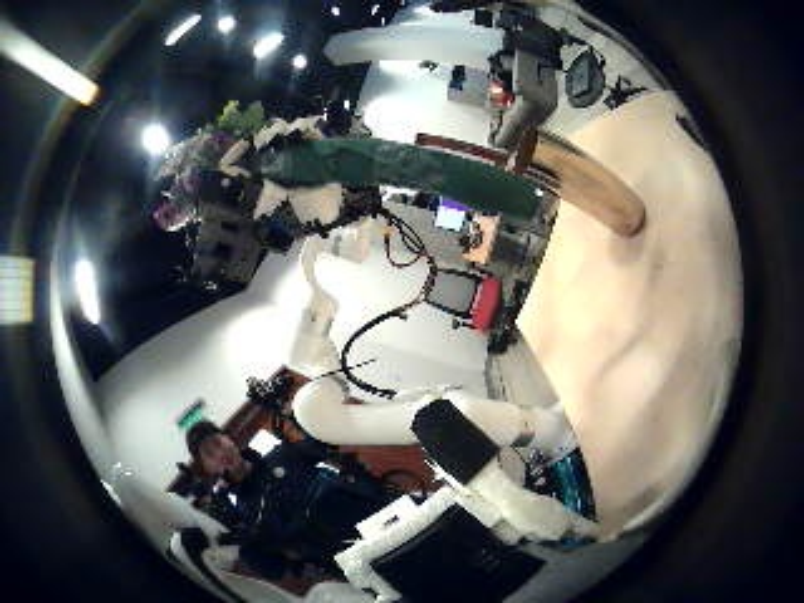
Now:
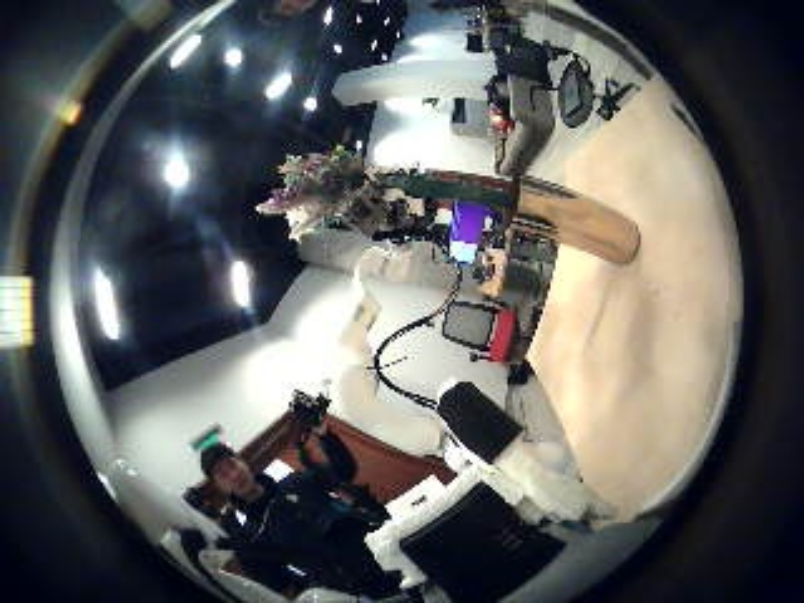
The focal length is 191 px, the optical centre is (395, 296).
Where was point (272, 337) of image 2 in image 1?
[252, 304]
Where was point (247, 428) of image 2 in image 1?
[230, 400]
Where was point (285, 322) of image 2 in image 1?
[265, 288]
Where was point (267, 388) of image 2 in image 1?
[248, 358]
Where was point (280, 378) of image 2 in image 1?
[261, 347]
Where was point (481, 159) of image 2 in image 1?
[475, 128]
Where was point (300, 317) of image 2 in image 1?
[280, 282]
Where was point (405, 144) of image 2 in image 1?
[397, 106]
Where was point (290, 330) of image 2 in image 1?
[270, 295]
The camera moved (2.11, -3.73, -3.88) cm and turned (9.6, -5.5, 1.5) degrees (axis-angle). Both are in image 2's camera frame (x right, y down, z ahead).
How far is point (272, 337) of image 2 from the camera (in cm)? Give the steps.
Match in image 1: (252, 304)
Lens distortion: too large to triangulate
Depth by eye: about 235.5 cm
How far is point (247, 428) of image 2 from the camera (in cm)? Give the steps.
Match in image 1: (230, 400)
Lens distortion: too large to triangulate
Depth by eye: about 120.3 cm
